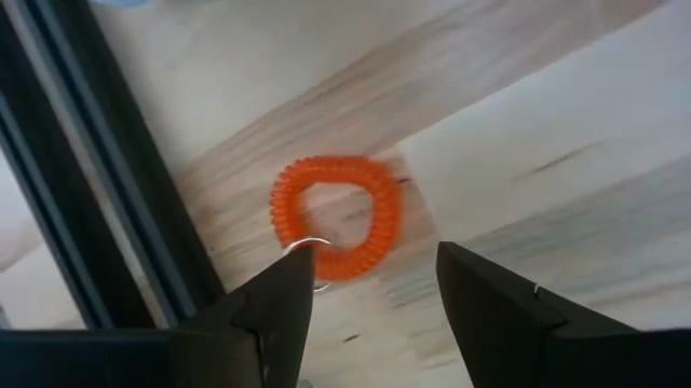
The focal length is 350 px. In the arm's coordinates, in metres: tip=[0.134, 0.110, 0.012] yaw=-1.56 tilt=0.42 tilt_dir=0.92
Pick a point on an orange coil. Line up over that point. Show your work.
Orange coil: pixel (341, 265)
Going straight down, the gripper lands at: (396, 242)
Error right in the picture ~ -0.021 m
Error up in the picture ~ -0.011 m
Picture right, in the arm's axes = (cos(yaw), sin(yaw)) = (cos(-1.56), sin(-1.56)) = (0.011, -1.000)
Picture up, in the arm's axes = (-sin(yaw), cos(yaw)) = (1.000, 0.011)
Move = error right * picture right + error up * picture up = -0.021 * (0.011, -1.000) + (-0.011) * (1.000, 0.011) = (-0.011, 0.021) m
Target = tip + move = (0.134, 0.110) + (-0.011, 0.021) = (0.123, 0.131) m
Distance to move = sqrt((-0.011)**2 + 0.021**2) = 0.024 m
Lined up to begin with (within 0.02 m)? 0.024 >= 0.02, so no
